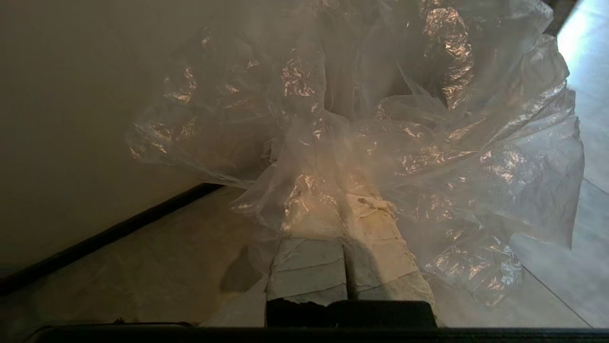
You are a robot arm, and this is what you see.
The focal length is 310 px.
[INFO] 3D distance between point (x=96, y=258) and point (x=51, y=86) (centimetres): 50.5
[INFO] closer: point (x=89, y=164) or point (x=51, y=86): point (x=51, y=86)
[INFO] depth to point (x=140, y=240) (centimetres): 85.4
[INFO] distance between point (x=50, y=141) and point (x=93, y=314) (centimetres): 42.7
